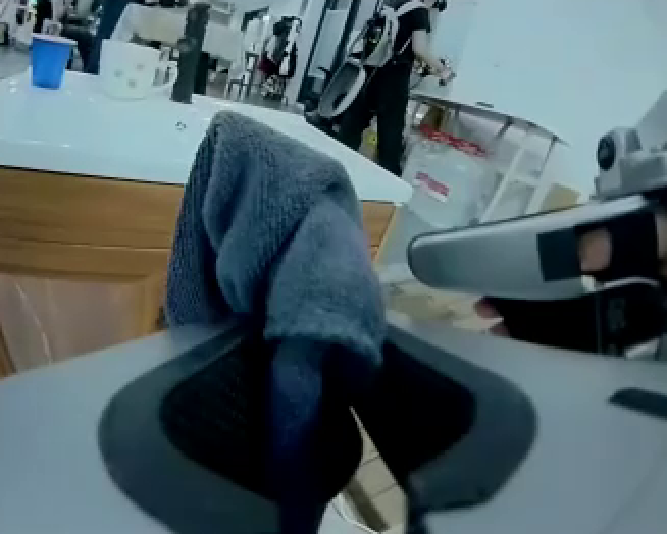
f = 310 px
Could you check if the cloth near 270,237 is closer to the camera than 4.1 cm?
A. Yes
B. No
B. No
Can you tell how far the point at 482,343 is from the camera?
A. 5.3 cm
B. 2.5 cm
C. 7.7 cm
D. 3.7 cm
C. 7.7 cm
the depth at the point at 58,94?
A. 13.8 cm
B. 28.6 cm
B. 28.6 cm
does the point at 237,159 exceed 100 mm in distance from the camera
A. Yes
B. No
B. No
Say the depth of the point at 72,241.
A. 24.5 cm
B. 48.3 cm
A. 24.5 cm
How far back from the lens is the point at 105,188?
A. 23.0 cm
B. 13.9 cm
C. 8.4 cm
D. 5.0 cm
A. 23.0 cm
